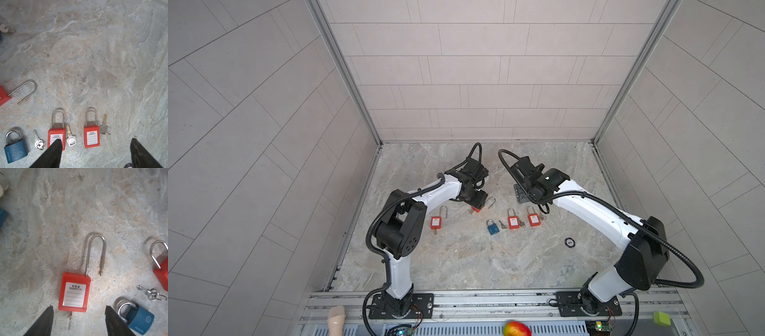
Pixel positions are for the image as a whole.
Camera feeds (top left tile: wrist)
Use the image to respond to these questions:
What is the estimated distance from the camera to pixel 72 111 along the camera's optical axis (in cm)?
25.6

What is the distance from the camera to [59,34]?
0.924 feet

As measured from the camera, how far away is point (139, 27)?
325 millimetres

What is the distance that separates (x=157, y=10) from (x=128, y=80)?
285mm

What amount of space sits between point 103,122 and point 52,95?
156 mm

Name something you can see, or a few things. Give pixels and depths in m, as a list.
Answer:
- key [71,138]: 0.244 m

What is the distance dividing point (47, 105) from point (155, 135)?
0.346m

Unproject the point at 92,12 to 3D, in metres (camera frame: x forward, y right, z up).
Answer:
(0.306, 0.028, 0.205)

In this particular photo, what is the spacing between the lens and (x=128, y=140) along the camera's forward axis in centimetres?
26.3

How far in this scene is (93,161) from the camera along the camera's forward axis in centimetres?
24.3

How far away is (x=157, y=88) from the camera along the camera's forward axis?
30.1 centimetres

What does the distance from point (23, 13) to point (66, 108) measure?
0.849 ft

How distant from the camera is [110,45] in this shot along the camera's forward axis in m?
0.299

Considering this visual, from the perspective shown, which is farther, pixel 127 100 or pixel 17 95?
pixel 127 100

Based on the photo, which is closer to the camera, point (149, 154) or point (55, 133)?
point (149, 154)

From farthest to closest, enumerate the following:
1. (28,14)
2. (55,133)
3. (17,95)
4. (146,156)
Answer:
(28,14) → (17,95) → (55,133) → (146,156)

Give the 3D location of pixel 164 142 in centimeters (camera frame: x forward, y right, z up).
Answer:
(27.7, 27.1, -18.2)

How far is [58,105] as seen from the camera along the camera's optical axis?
254 millimetres
